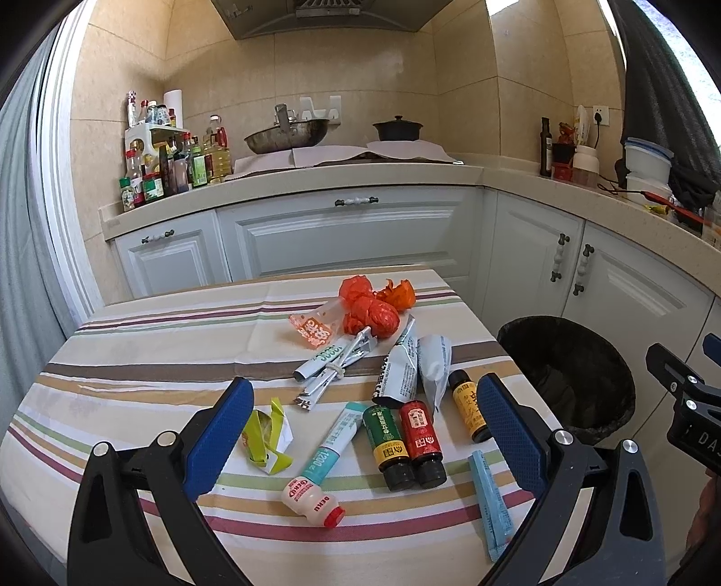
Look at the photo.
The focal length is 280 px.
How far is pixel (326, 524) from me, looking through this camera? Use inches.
5.1
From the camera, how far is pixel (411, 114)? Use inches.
42.8
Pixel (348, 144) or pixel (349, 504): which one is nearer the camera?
pixel (349, 504)
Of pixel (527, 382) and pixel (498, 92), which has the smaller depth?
pixel (527, 382)
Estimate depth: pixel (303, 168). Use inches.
25.2
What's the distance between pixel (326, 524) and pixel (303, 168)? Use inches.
28.2
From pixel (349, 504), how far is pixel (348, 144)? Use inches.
50.8
